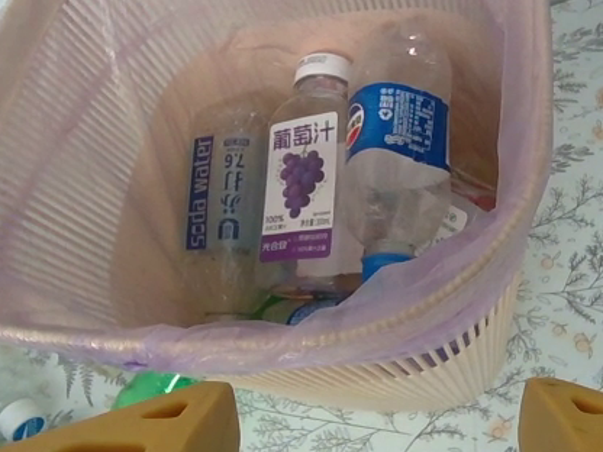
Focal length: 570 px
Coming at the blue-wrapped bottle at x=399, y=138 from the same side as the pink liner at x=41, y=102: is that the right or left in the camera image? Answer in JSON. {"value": "left"}
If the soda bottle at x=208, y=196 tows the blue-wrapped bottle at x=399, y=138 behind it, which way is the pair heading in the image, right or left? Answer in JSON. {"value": "left"}
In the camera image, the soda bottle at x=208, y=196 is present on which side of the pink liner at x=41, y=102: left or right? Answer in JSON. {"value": "right"}
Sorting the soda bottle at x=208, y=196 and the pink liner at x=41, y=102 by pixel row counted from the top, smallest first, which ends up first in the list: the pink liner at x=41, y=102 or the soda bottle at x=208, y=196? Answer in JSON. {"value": "the pink liner"}
